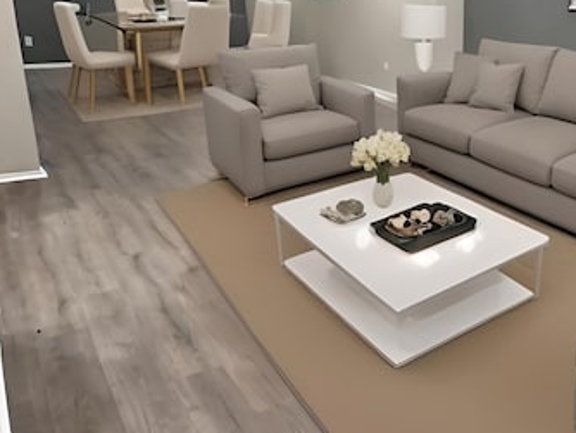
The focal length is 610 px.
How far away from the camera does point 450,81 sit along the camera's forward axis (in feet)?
14.2

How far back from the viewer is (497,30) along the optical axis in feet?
17.8

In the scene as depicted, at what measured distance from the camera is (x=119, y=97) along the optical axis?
23.1ft

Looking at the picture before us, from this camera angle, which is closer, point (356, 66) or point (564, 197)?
point (564, 197)

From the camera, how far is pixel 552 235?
3257 mm

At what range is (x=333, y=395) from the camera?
2257 millimetres

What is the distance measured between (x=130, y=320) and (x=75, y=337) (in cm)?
23

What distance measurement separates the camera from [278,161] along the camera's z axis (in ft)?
12.8

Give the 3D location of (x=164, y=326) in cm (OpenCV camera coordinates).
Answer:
(-53, 48, 279)

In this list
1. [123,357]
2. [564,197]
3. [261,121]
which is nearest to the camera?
[123,357]

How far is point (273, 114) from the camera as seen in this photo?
4.16m

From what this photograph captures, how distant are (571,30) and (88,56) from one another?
4651mm

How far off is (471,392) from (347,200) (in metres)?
1.13

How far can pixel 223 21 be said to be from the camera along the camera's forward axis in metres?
6.43

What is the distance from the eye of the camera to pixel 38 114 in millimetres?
6412

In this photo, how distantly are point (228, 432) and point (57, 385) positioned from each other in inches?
29.3

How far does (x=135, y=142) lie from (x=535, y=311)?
12.6ft

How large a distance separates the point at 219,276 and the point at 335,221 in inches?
26.4

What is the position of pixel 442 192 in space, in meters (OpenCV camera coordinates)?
(0.81, -0.13, 3.09)

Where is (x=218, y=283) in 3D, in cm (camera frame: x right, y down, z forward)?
(-33, 33, 306)

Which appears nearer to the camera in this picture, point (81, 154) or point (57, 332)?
point (57, 332)

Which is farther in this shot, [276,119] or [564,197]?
[276,119]

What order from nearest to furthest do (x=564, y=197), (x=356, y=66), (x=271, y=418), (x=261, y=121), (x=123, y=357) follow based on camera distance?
(x=271, y=418), (x=123, y=357), (x=564, y=197), (x=261, y=121), (x=356, y=66)
